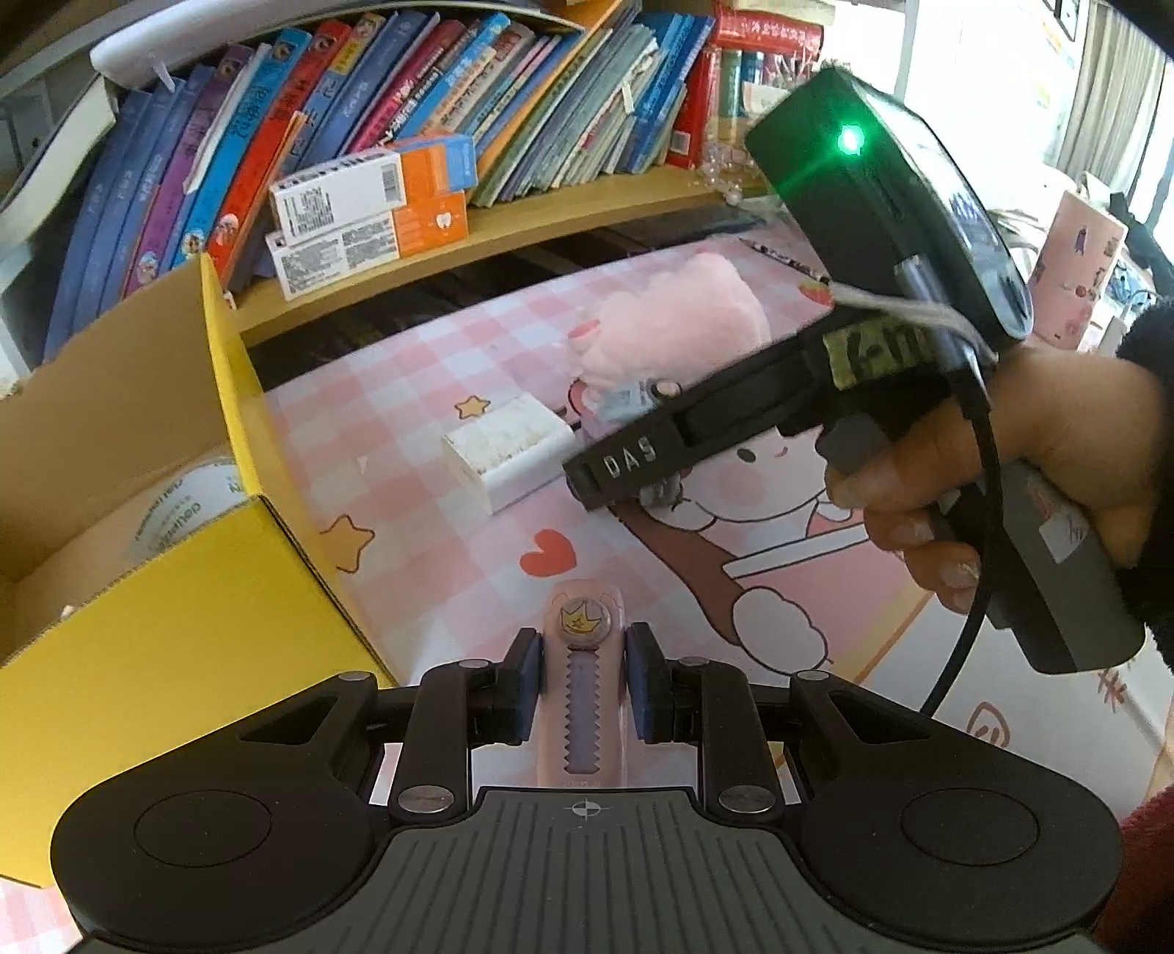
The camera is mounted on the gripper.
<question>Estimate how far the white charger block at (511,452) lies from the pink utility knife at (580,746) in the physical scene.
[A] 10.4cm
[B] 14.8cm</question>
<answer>[B]</answer>
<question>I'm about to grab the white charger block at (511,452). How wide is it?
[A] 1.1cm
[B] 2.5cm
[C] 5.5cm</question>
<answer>[C]</answer>
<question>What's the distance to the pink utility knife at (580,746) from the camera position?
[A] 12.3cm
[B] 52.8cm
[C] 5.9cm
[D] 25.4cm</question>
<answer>[A]</answer>
